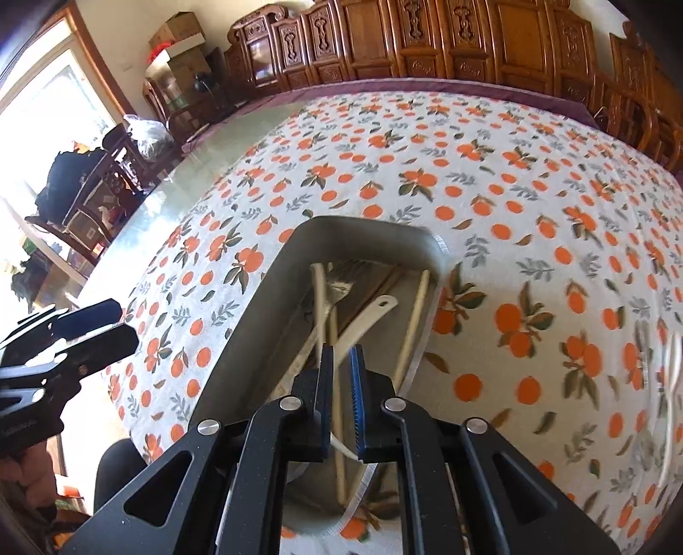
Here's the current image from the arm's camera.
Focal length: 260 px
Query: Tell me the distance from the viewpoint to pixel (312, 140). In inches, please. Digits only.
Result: 16.8
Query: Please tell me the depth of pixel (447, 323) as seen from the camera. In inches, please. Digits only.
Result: 7.5
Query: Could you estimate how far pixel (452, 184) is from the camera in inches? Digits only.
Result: 10.6
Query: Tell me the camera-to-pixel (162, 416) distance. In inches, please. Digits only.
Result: 8.3
